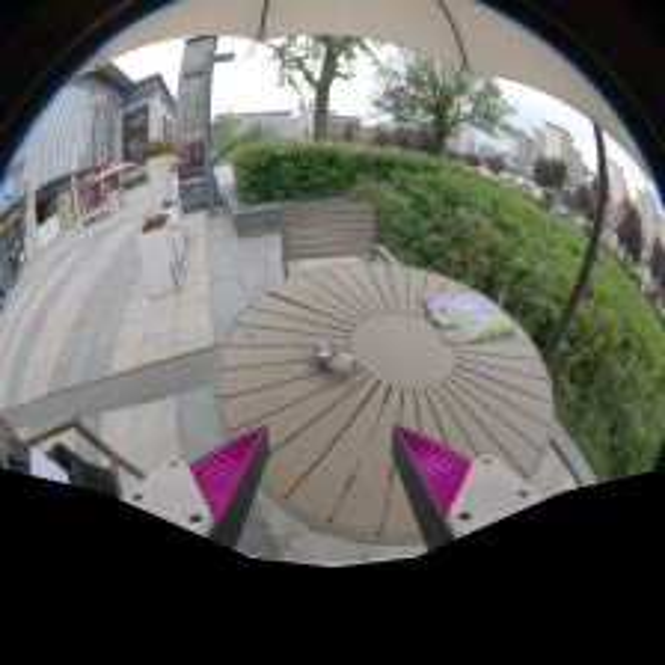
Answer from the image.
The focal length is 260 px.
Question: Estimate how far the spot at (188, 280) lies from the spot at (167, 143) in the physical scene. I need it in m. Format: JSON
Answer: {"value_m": 3.93}

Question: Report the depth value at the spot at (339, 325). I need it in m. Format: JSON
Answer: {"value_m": 0.65}

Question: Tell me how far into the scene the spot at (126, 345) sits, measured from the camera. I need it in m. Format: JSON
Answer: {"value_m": 1.61}

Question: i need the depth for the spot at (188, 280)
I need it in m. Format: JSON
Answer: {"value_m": 2.34}

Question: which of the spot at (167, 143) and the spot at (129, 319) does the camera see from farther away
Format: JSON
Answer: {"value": "spot at (167, 143)"}

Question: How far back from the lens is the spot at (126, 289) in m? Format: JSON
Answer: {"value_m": 2.24}

